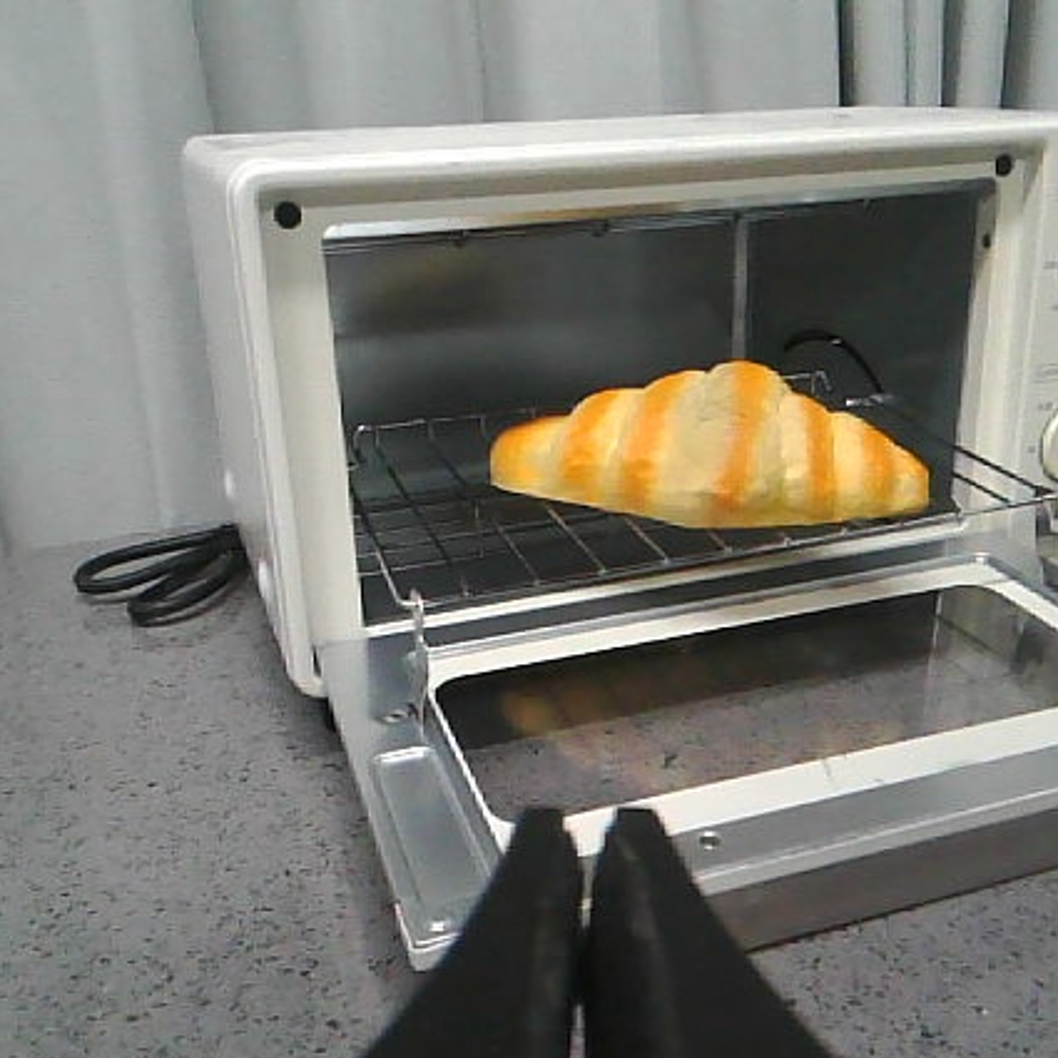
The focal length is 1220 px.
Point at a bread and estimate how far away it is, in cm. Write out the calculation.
Position in the image: (720, 446)
Edge pixels: (494, 444), (894, 444)
Apparent size = 894 - 494 = 400 px
Physical size ≈ 14.3 cm
Distance = focal length · physical size / apparent size = 1220 · 14.3 / 400 = 43.6 cm
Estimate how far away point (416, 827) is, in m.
0.333
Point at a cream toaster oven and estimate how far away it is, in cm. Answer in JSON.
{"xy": [870, 720], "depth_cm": 44.0}
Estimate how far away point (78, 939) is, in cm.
34.9
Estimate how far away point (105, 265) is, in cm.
62.0
